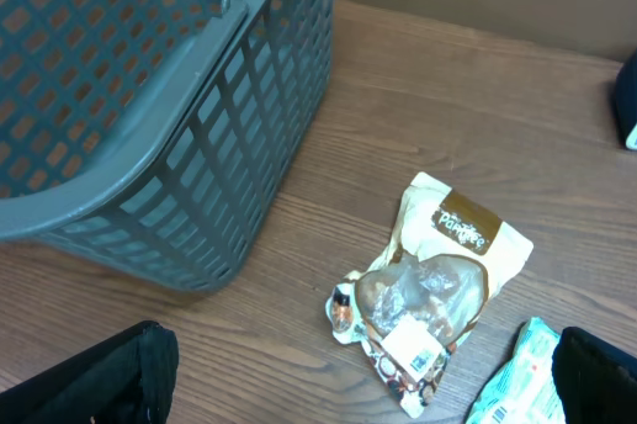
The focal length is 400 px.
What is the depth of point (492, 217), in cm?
45.6
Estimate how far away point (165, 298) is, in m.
0.433
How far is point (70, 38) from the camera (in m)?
0.429
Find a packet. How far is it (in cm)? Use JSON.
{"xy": [404, 306], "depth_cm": 38.7}
